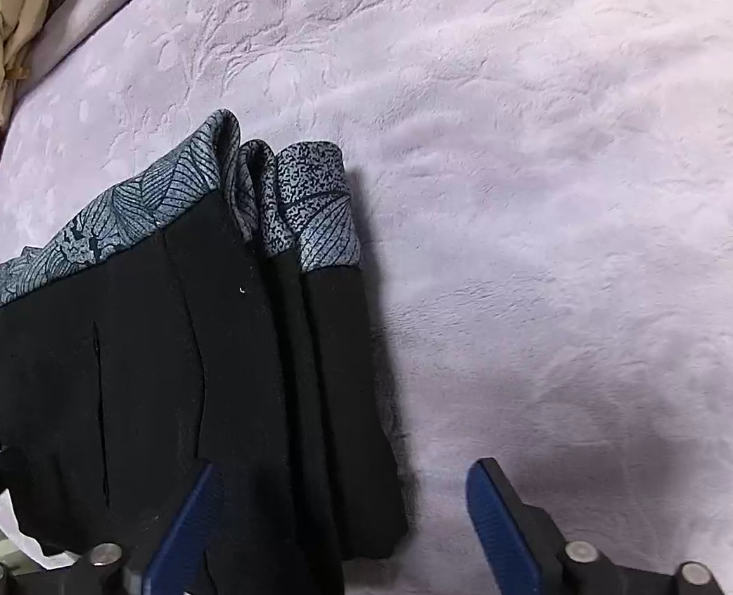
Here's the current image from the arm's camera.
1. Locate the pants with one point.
(128, 368)
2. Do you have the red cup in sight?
Nope
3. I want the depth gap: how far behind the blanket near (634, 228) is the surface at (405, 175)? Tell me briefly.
by 4.2 centimeters
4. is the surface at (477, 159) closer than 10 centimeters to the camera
Nope
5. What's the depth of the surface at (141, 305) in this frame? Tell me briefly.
The depth is 16.6 centimeters.
